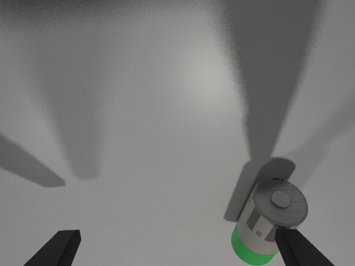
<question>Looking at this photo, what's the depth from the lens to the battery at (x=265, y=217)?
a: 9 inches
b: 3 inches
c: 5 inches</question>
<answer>c: 5 inches</answer>
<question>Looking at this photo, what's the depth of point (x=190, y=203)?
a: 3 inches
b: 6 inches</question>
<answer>b: 6 inches</answer>
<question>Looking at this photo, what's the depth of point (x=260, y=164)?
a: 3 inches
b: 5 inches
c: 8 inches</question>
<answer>b: 5 inches</answer>
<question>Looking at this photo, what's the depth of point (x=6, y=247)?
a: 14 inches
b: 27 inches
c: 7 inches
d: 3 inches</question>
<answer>c: 7 inches</answer>
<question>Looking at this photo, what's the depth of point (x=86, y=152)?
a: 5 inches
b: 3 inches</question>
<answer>a: 5 inches</answer>
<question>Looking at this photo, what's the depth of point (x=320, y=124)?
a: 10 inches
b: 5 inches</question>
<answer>b: 5 inches</answer>
